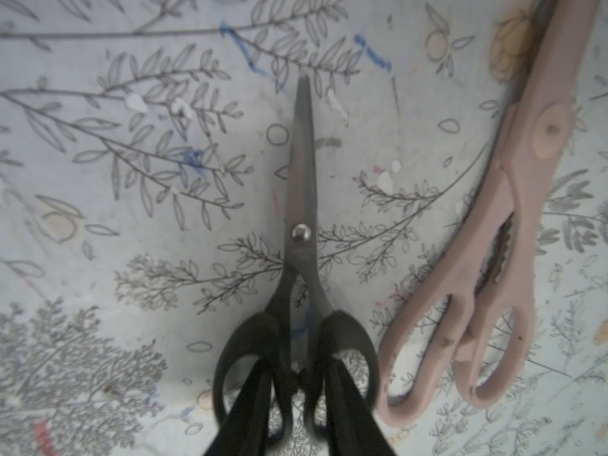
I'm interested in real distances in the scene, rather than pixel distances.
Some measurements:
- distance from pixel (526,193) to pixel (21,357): 17.1 centimeters
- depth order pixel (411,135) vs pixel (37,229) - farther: pixel (411,135)
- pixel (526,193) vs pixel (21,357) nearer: pixel (21,357)
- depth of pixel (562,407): 17.1 centimeters
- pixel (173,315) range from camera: 8.1 centimeters
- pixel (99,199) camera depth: 6.6 centimeters
